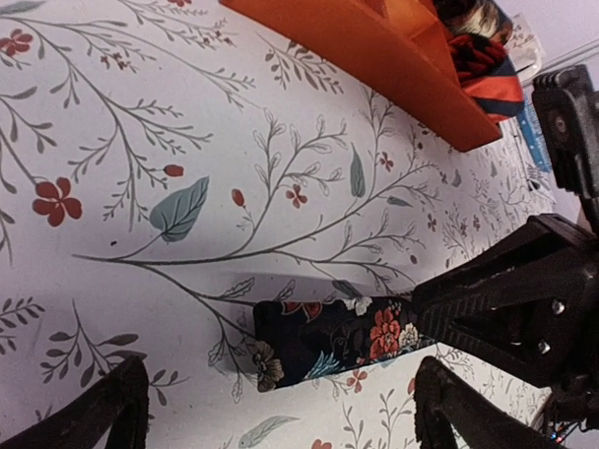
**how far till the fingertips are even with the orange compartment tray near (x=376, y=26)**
Approx. 14.5 centimetres

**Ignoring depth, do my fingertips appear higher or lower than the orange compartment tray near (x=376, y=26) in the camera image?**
Lower

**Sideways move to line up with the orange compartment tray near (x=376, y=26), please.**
5.7 centimetres right

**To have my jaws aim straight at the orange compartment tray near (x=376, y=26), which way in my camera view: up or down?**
Up

